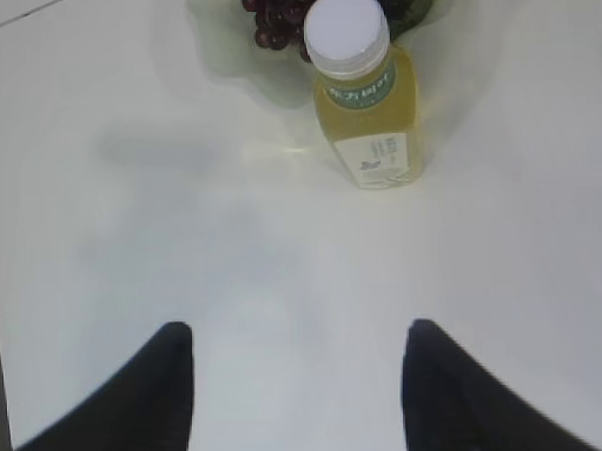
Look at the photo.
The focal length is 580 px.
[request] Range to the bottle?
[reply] about 30.7cm
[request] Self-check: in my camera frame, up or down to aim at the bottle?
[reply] up
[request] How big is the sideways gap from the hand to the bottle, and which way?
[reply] 3.8cm to the right
